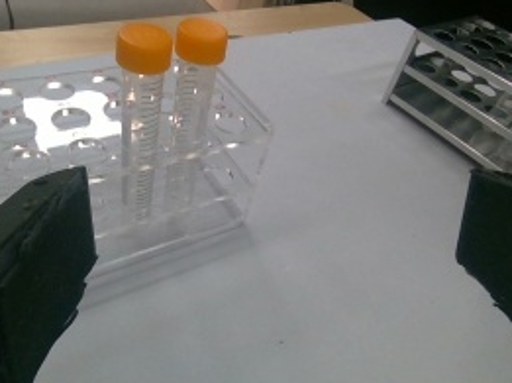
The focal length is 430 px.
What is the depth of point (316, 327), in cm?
21.9
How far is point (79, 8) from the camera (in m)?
1.923
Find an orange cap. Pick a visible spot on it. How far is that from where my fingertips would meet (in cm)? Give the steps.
Where the fingertips would meet: at (269, 205), depth ≈ 11.2 cm
Orange cap: at (144, 40), depth ≈ 15.5 cm
Forward = object depth - fingertip depth = 15.5 - 11.2 = 4.3 cm
Right of the fingertips ≈ -4.2 cm
Down from the fingertips ≈ -5.8 cm
Straight-line distance = sqrt(forward^2 + right^2 + down^2) = sqrt(4.3^2 + (-4.2)^2 + (-5.8)^2) = 8.4 cm
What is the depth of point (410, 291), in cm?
24.7
